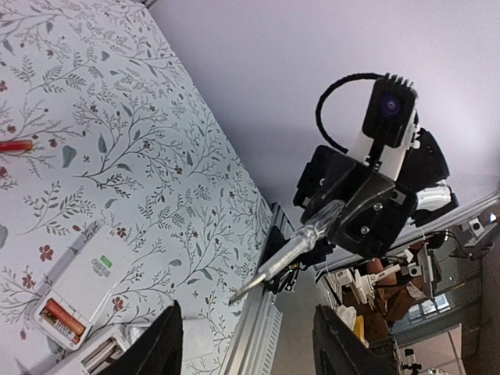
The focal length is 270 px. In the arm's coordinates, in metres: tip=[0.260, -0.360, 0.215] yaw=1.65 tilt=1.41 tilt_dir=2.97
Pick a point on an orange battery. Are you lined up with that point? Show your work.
Orange battery: pixel (52, 306)
Spot straight below the gripper: (61, 335)
Offset right in the picture ≈ -0.016 m
Offset up in the picture ≈ 0.021 m
Picture right, in the arm's axes = (cos(yaw), sin(yaw)) = (cos(1.65), sin(1.65)) = (-0.079, 0.997)
Picture up, in the arm's axes = (-sin(yaw), cos(yaw)) = (-0.997, -0.079)
Move = offset right × picture right + offset up × picture up = -0.016 × (-0.079, 0.997) + 0.021 × (-0.997, -0.079) = (-0.020, -0.018) m
Target = tip + move = (0.260, -0.360) + (-0.020, -0.018) = (0.240, -0.378) m
Distance to move = √((-0.020)² + (-0.018)²) = 0.027 m
Lined up (within 0.02 m)? 0.027 ≥ 0.02, so no
